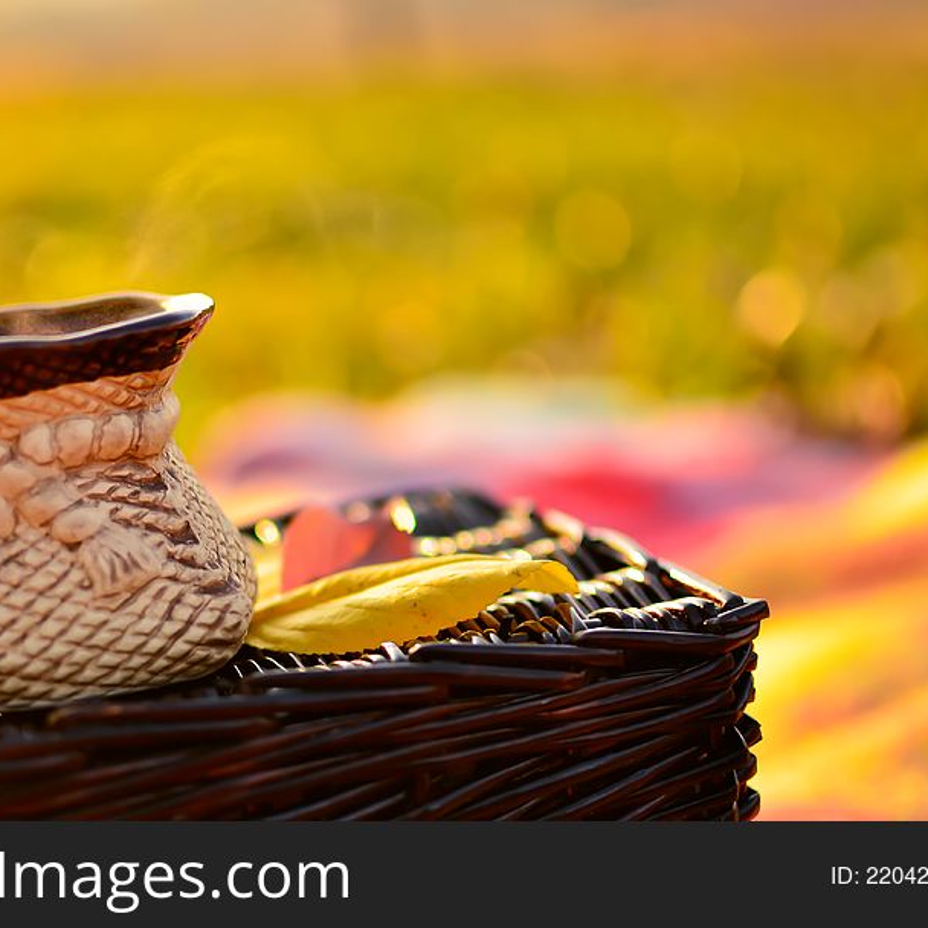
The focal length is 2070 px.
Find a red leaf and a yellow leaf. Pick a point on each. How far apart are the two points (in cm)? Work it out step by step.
Red leaf: pixel (338, 544), depth ≈ 58.7 cm
Yellow leaf: pixel (396, 600), depth ≈ 52.5 cm
Difference across the image ≈ 1.9 cm
Depth difference = 58.7 − 52.5 = 6.2 cm
Total distance = √(difference across the image² + depth difference²) = √(1.9² + 6.2²) = 6.5 cm
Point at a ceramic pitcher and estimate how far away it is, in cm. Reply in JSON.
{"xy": [12, 504], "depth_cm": 48.3}
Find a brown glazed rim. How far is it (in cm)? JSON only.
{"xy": [5, 350], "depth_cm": 46.9}
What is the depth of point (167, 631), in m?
0.489
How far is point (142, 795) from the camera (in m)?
0.465
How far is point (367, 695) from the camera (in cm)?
47.7
